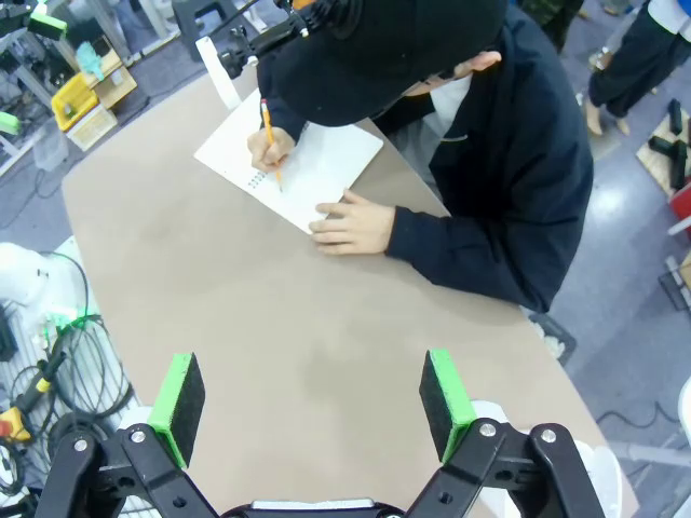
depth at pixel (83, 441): 8 cm
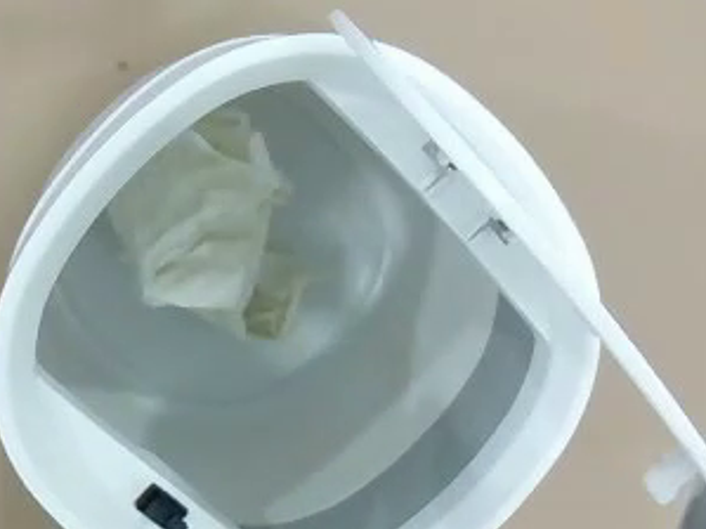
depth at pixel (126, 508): 19 cm
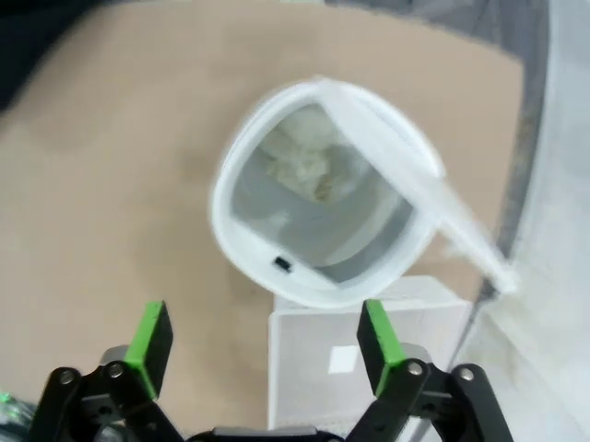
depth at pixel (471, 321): 155 cm
